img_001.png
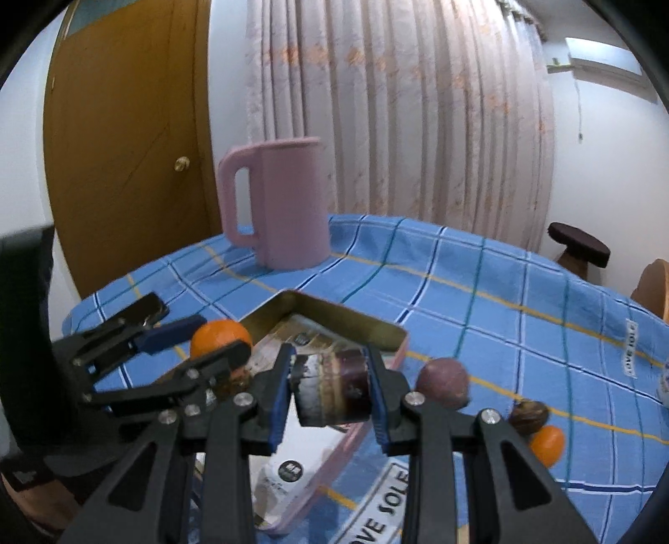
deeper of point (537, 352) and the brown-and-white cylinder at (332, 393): point (537, 352)
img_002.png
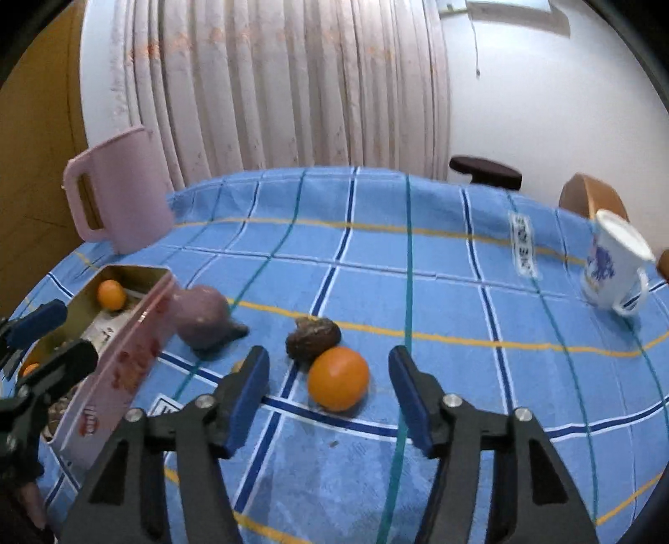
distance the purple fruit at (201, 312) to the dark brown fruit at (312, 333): 8 cm
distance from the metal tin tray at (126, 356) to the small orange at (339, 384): 16 cm
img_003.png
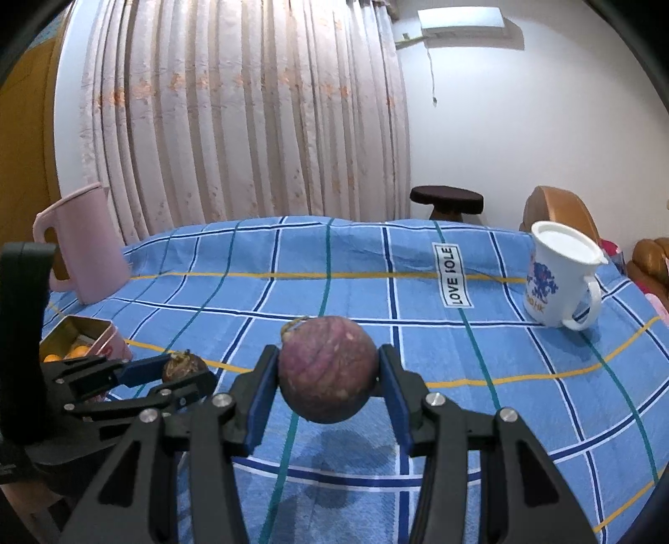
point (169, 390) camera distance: 12 cm
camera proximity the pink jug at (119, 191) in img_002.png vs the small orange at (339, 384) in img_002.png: the small orange
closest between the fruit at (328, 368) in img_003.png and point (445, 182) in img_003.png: the fruit at (328, 368) in img_003.png
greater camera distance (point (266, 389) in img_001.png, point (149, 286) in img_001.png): point (149, 286) in img_001.png
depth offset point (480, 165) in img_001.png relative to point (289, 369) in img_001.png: 111 cm
